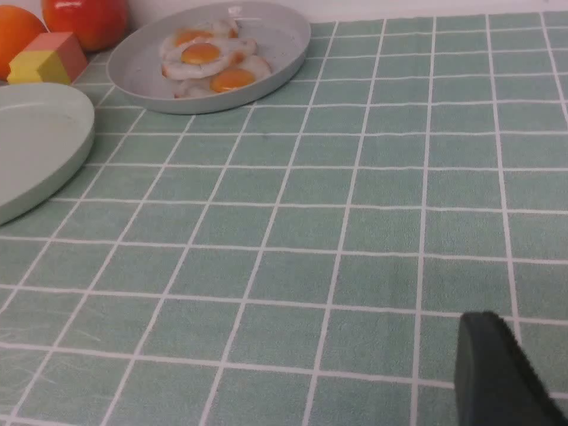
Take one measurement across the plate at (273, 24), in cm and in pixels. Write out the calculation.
Real span ≈ 18.6 cm
Edges: (109, 78), (310, 38)
Span in pixels = √((310 − 109)² + (78 − 38)²) = 205 px
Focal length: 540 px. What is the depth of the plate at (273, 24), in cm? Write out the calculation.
Distance = focal length × real span ÷ span in pixels = 540 × 18.6 ÷ 205 = 49.0 cm
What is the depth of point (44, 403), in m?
0.270
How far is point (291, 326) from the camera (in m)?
0.285
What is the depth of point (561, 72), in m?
0.437
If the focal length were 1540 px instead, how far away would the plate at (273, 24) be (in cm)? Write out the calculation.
Distance = focal length × real span ÷ span in pixels = 1540 × 18.6 ÷ 205 = 139.7 cm
